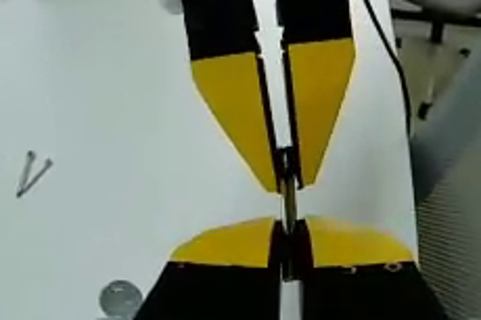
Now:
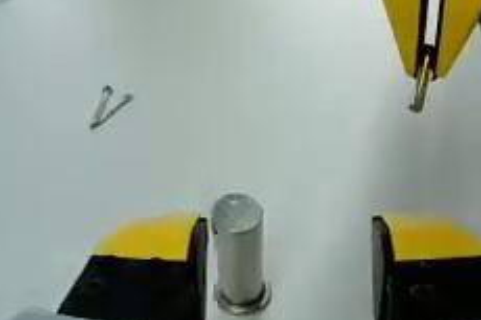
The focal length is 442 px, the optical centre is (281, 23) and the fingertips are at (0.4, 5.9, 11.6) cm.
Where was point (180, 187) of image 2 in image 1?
[99, 254]
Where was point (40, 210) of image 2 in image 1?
out of view
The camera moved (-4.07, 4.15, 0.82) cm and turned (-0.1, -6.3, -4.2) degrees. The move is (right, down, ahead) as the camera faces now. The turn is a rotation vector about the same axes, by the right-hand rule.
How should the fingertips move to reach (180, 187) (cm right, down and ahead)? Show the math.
Match in image 1: (99, 254)
Lens distortion: too large to triangulate
Depth by eye ≈ 24.1 cm
Right of the camera ≈ -5.9 cm
Down from the camera ≈ 9.6 cm
From the fingertips = (right, down, depth) - fingertips = (-5.9, 9.6, 24.1) - (0.4, 5.9, 11.6) = (-6.3, 3.7, 12.5) cm
Would closing now pinch that exact spot? no
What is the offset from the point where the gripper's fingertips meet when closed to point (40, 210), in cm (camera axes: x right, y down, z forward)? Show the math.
Match in image 1: out of view, so can't triangulate
Depth by eye ≈ 21.0 cm
Right of the camera ≈ -13.9 cm
Down from the camera ≈ 10.7 cm
From the fingertips = (right, down, depth) - fingertips = (-13.9, 10.7, 21.0) - (0.4, 5.9, 11.6) = (-14.3, 4.8, 9.4) cm
Would closing now pinch that exact spot? no
